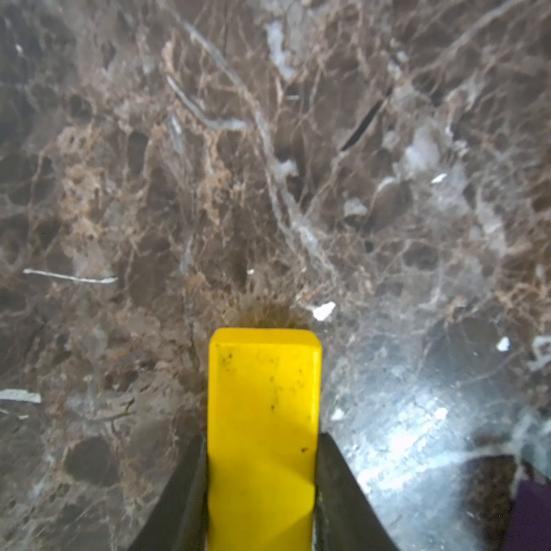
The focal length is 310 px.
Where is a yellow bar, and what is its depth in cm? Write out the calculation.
Position in the image: (266, 364)
Edges: (207, 439), (316, 442)
Span in the image = √((316 - 207)² + (442 - 439)²) = 109 px
Real span ≈ 2.9 cm
Depth = focal length · real span / span in the image = 310 · 2.9 / 109 = 8.2 cm
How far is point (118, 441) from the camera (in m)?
0.10
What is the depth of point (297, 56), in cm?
8.8
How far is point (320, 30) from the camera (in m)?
0.09
